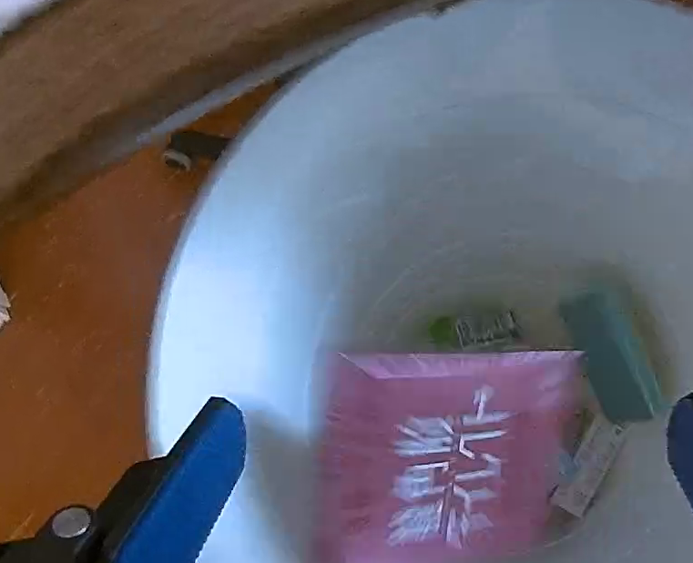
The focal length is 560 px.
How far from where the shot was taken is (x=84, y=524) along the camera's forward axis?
0.250ft

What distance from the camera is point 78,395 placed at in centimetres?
70.4

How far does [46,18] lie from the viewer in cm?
6.6

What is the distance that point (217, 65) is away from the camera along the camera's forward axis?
0.064m

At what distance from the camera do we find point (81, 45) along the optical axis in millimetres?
64

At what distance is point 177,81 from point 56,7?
1.08 inches

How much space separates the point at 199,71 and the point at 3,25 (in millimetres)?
38

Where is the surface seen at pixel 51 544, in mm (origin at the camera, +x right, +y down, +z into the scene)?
(-46, 39, 69)

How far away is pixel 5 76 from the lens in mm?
64

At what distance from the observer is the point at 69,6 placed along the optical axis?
0.216ft

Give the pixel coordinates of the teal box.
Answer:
(612, 358)

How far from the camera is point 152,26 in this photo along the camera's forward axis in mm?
64

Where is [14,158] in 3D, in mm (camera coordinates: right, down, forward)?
(-43, -15, 62)

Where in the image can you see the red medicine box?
[447, 469]
